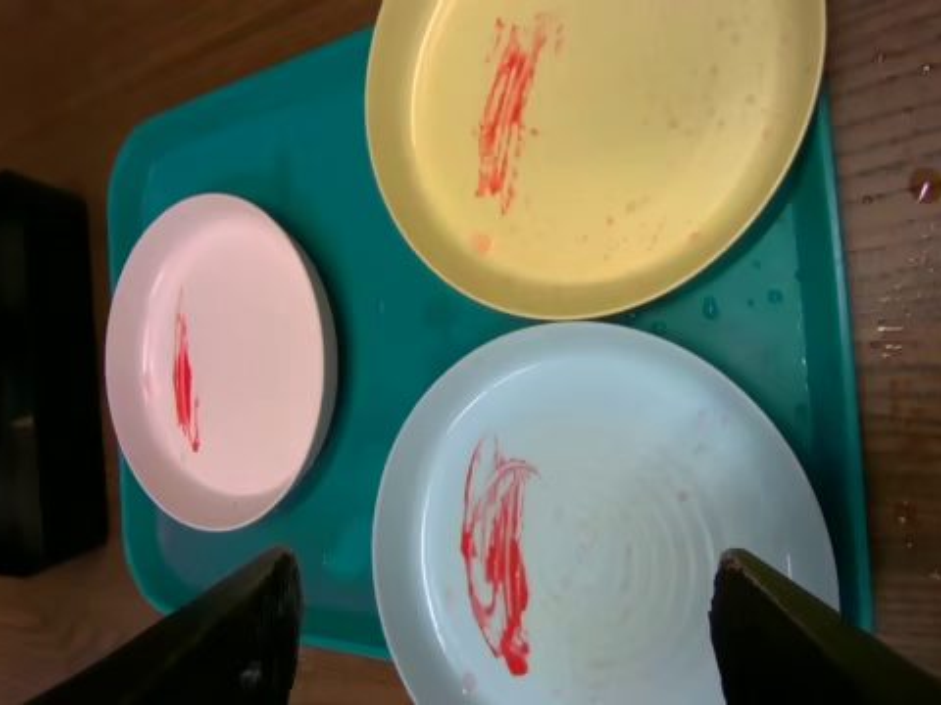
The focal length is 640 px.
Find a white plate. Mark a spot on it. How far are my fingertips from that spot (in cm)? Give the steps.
Where the fingertips would meet: at (502, 583), depth ≈ 9.5 cm
White plate: at (638, 459), depth ≈ 24.7 cm
Forward = object depth − fingertip depth = 24.7 − 9.5 = 15.2 cm
Right of the fingertips ≈ 5.2 cm
Down from the fingertips ≈ 0.7 cm
Total distance = √(forward² + right² + down²) = √(15.2² + 5.2² + 0.7²) = 16.1 cm
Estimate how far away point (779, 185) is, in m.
0.209
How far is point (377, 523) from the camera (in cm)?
28.2
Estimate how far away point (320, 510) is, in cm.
33.6
